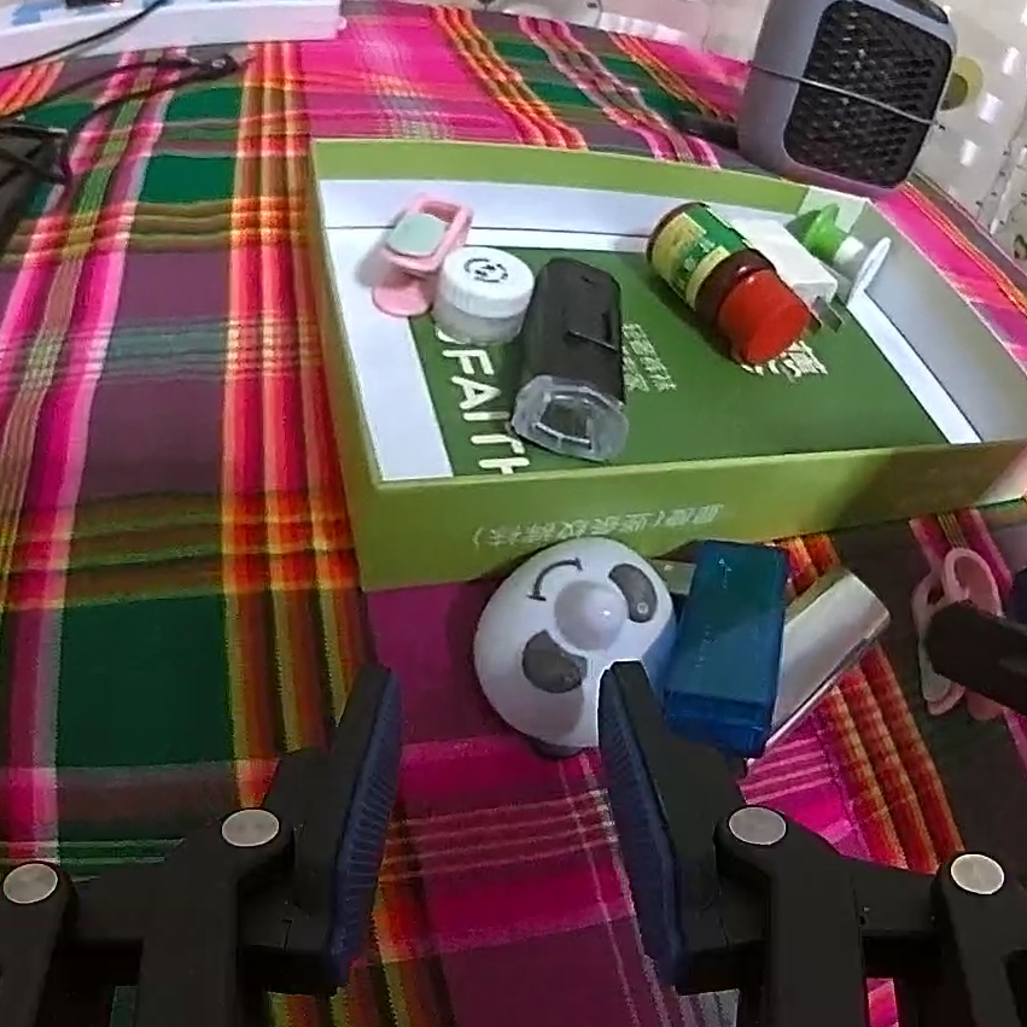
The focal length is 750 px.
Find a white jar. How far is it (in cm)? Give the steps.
Location: (486, 292)
Edge pixels: (433, 288), (528, 304)
Apparent span = √((528 - 433)² + (304 - 288)²) = 96 px
Physical span ≈ 2.7 cm
Distance from the camera = focal length · physical span / apparent span = 750 · 2.7 / 96 = 21.1 cm
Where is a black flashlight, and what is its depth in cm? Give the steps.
Location: (575, 362)
Edge pixels: (521, 353), (622, 364)
Apparent span = √((622 - 521)² + (364 - 353)²) = 102 px
Physical span ≈ 2.6 cm
Distance from the camera = focal length · physical span / apparent span = 750 · 2.6 / 102 = 19.1 cm
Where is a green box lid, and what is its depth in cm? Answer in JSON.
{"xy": [737, 507], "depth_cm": 16.7}
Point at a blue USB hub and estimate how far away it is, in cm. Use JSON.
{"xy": [725, 652], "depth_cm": 13.8}
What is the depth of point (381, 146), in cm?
22.1
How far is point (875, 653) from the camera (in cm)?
17.4
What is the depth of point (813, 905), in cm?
6.2
